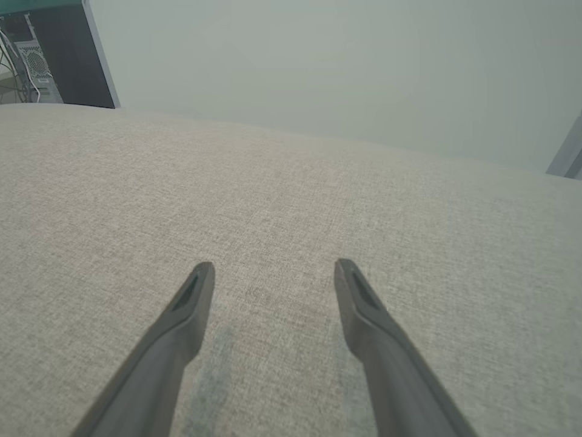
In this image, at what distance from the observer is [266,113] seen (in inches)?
25.14

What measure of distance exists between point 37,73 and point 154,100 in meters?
0.618

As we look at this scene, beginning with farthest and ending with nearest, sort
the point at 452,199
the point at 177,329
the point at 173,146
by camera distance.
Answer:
1. the point at 173,146
2. the point at 452,199
3. the point at 177,329

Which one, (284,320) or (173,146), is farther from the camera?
(173,146)

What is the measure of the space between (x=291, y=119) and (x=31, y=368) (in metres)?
0.593

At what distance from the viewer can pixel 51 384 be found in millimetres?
105

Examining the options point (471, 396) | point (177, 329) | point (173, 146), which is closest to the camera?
point (177, 329)

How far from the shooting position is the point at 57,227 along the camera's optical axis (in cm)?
17.5

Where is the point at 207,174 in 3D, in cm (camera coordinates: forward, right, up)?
(22.8, -6.5, 3.3)

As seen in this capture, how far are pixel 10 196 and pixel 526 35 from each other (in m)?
0.640

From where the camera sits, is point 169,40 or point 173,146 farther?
point 169,40

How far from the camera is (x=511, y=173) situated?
0.255 meters

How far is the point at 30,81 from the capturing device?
0.941 meters

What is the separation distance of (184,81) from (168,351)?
0.707 m

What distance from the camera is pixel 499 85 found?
48.5 cm

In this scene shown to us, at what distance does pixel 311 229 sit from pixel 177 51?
0.624m

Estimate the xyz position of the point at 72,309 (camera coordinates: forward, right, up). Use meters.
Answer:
(0.130, -0.100, -0.042)

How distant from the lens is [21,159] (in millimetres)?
252

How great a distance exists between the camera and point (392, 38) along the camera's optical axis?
49.3 cm

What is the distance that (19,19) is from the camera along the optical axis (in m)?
0.856

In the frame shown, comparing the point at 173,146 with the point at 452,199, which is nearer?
the point at 452,199

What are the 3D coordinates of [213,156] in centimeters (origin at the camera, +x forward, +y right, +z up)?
(25.5, -6.7, 5.3)

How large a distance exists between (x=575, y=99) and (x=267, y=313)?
592 mm
